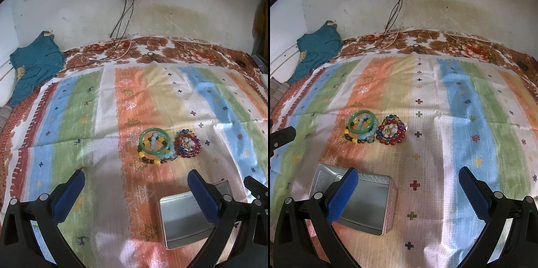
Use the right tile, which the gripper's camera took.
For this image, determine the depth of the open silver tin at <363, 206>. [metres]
0.202 m
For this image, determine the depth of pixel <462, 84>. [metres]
0.385 m
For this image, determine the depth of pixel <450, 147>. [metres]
0.262 m
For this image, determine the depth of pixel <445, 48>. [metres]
0.579 m
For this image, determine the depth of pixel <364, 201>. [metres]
0.207 m
